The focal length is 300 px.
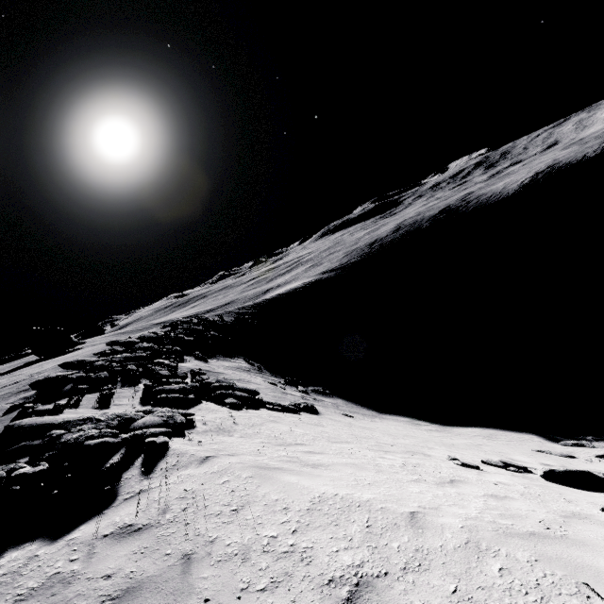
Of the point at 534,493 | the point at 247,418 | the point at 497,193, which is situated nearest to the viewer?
the point at 534,493

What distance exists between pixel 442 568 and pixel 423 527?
2.05 feet

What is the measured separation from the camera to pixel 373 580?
332cm

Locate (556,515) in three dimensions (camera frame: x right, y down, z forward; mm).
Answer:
(4296, 3611, 5102)

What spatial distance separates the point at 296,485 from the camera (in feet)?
17.0

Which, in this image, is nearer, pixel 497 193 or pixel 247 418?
pixel 247 418

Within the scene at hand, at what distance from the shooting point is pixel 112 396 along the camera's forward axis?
13.1m

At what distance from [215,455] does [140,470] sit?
1500 mm

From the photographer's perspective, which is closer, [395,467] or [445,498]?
[445,498]

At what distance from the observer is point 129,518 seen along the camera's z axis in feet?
15.3

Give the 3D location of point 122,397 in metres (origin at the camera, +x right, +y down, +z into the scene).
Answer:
(-7.76, 4.14, 13.04)

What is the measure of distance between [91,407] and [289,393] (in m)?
11.7

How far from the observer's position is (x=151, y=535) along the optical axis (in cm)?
428

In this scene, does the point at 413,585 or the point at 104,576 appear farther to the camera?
the point at 104,576

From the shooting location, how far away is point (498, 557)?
3482 mm

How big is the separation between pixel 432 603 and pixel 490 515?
2.25m

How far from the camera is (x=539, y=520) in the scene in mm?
4520

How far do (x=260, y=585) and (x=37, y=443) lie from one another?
245 inches

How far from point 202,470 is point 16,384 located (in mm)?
24471

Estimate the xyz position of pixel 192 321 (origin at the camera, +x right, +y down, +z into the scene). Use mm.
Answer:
(-12833, 2258, 35250)

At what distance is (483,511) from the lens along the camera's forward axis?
479 cm

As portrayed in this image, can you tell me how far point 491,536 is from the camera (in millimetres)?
3781

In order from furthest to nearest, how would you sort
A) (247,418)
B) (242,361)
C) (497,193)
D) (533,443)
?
(497,193)
(242,361)
(533,443)
(247,418)
